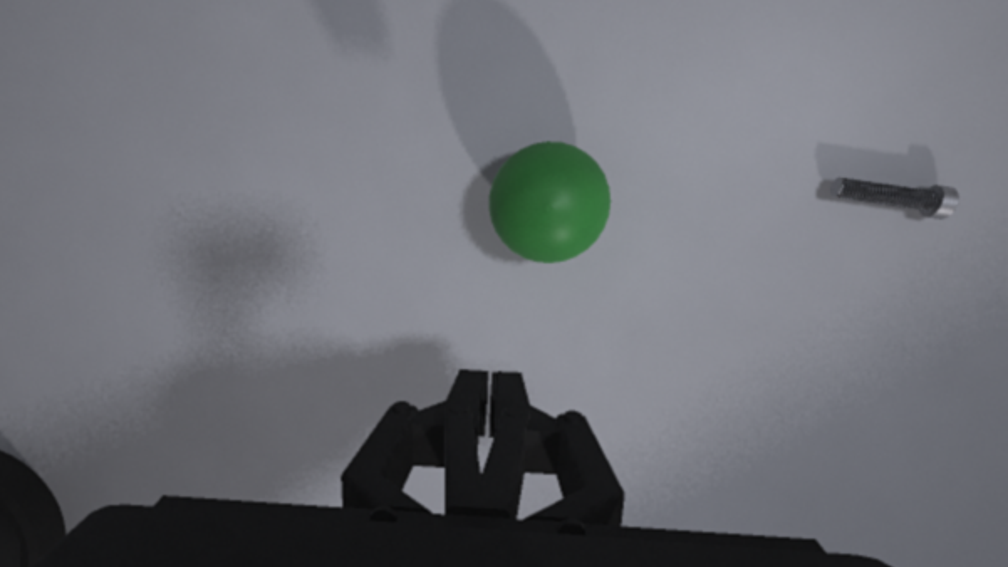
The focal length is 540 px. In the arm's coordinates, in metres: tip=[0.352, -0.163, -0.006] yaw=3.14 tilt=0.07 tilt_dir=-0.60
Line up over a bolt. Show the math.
Bolt: at (899, 197)
Going straight down, the gripper lands at: (505, 320)
Gap right in the image ≈ 0.147 m
Gap up in the image ≈ 0.061 m
Image right, in the arm's axes = (cos(yaw), sin(yaw)) = (cos(3.14), sin(3.14)) = (-1.000, 0.002)
Image up, in the arm's axes = (-sin(yaw), cos(yaw)) = (-0.002, -1.000)
Move = gap right · image right + gap up · image up = 0.147 · (-1.000, 0.002) + 0.061 · (-0.002, -1.000) = (-0.147, -0.061) m
Target = tip + move = (0.352, -0.163) + (-0.147, -0.061) = (0.205, -0.224) m
Distance to move = √((-0.147)² + (-0.061)²) = 0.159 m
Lined up to begin with (within 0.02 m)? 0.159 ≥ 0.02, so no
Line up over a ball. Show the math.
Ball: at (549, 202)
Going straight down, the gripper lands at: (505, 320)
Gap right in the image ≈ 0.016 m
Gap up in the image ≈ 0.057 m
Image right, in the arm's axes = (cos(yaw), sin(yaw)) = (cos(3.14), sin(3.14)) = (-1.000, 0.002)
Image up, in the arm's axes = (-sin(yaw), cos(yaw)) = (-0.002, -1.000)
Move = gap right · image right + gap up · image up = 0.016 · (-1.000, 0.002) + 0.057 · (-0.002, -1.000) = (-0.016, -0.057) m
Target = tip + move = (0.352, -0.163) + (-0.016, -0.057) = (0.336, -0.220) m
Distance to move = √((-0.016)² + (-0.057)²) = 0.059 m
Lined up to begin with (within 0.02 m)? 0.059 ≥ 0.02, so no
